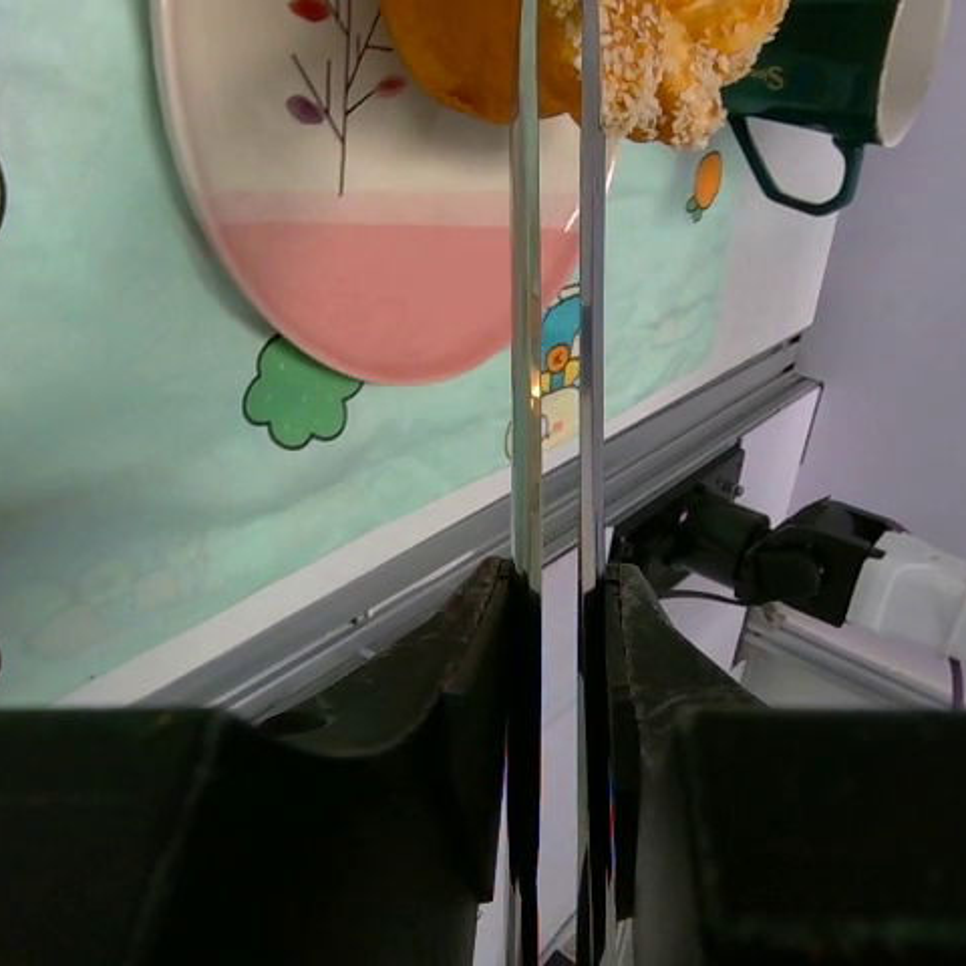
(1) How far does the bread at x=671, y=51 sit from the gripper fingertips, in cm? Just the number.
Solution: 16.5
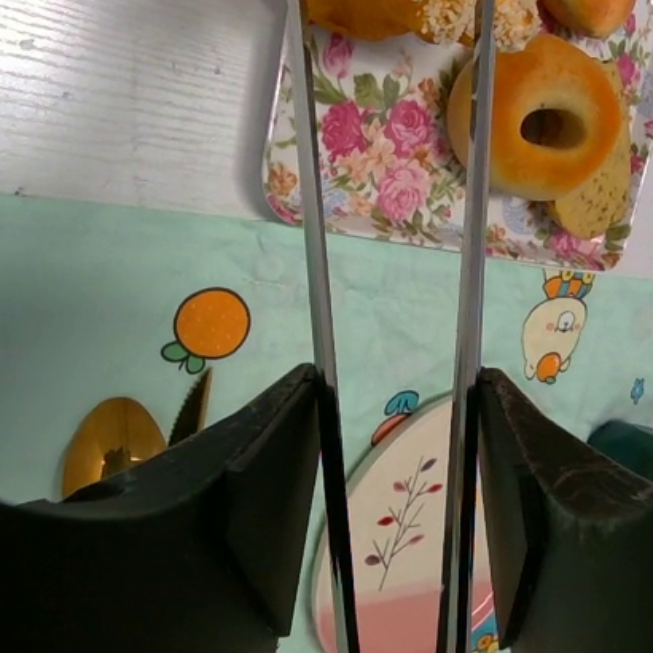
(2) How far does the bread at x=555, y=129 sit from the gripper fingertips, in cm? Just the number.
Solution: 23.2
